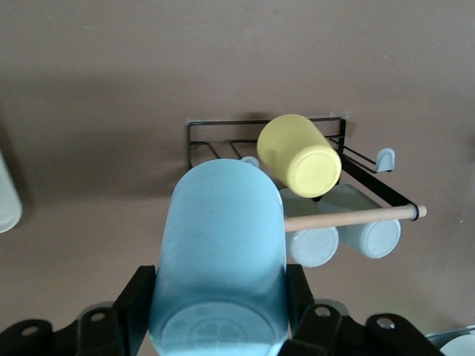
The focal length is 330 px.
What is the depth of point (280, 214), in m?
0.177
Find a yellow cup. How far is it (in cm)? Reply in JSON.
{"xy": [293, 149], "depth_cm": 33.0}
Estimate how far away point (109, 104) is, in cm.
41.3
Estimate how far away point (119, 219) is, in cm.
46.5
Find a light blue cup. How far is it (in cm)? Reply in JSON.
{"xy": [218, 304], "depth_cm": 11.5}
